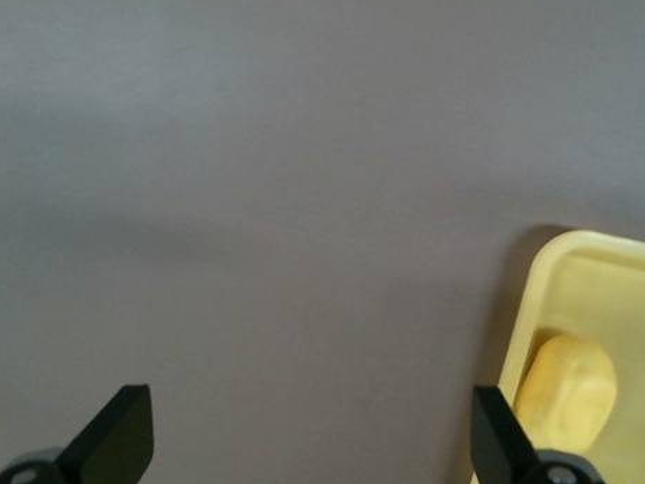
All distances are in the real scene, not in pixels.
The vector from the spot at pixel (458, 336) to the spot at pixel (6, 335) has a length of 15.3 inches.
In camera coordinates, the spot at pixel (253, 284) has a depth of 17.8 inches.
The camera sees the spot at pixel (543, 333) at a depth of 17.0 inches.
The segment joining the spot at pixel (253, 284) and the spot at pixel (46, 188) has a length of 7.5 inches.
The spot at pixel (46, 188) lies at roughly 18.0 inches from the camera.
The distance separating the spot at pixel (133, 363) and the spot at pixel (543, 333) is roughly 13.6 inches.
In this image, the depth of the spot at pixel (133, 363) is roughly 18.9 inches.
